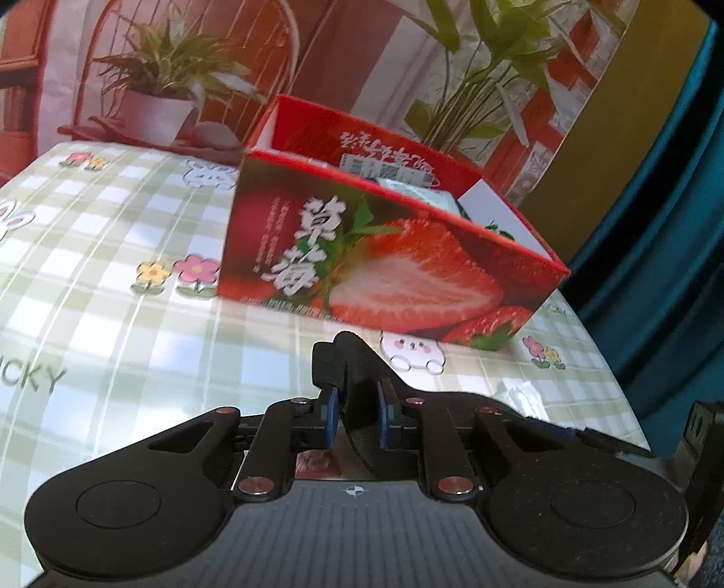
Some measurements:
How far is the surface at (602,191) from where the picture was taken? Roughly 63.1 centimeters.
From this vantage point, how far off is the surface at (72,326)? Maybe 18.0 centimeters.
Could you estimate how far the surface at (243,393) is from the camera? The depth is 21.4 centimeters.
Tell me which of the surface at (191,356) and the surface at (455,253) sits nearer to the lens. I'd say the surface at (191,356).
